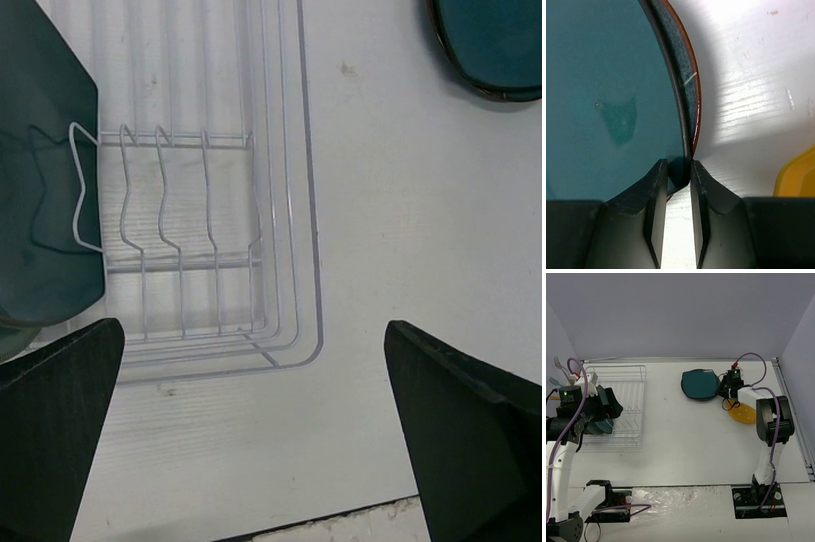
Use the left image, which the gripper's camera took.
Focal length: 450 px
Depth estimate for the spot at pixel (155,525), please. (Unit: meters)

0.376 meters

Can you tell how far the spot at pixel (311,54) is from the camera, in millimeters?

440 millimeters

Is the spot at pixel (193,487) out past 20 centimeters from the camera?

yes

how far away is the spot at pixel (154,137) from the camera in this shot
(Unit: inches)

15.5 inches

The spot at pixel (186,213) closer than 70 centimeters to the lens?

yes

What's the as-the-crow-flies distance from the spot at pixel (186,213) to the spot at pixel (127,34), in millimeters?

164 millimeters

